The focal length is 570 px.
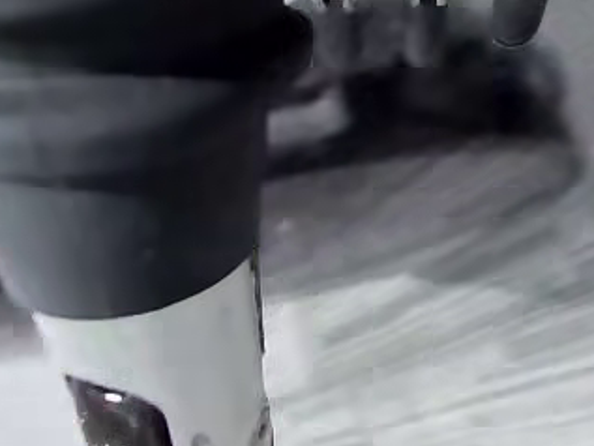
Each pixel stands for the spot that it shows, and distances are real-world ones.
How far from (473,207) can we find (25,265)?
26.1cm

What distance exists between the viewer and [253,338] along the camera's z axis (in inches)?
3.64

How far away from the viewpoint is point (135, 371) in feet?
0.266

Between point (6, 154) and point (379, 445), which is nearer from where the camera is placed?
point (6, 154)

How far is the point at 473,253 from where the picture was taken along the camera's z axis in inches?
30.62

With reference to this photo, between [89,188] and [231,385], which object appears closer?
[89,188]

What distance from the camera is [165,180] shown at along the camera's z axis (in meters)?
0.063

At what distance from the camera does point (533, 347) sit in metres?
0.716

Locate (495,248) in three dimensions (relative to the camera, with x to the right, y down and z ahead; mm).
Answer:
(269, 34, 745)

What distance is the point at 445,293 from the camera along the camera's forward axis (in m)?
0.831

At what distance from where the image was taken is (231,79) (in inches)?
2.21

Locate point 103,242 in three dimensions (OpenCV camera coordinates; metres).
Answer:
(-0.022, 0.002, 0.067)

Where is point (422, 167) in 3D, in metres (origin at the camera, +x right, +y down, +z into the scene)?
(0.062, -0.027, 0.271)

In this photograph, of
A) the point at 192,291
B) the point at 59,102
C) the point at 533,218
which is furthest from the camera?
the point at 533,218

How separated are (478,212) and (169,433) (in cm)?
25.1

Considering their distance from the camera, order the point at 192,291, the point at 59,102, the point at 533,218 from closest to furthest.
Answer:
the point at 59,102 → the point at 192,291 → the point at 533,218

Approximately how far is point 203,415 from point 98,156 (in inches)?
1.90

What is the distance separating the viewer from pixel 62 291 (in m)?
0.072

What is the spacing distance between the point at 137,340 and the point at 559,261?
2.247 ft

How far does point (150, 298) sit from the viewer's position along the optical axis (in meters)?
0.074

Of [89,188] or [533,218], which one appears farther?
[533,218]

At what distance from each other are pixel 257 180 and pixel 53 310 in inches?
1.16

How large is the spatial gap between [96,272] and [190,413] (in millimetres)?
29
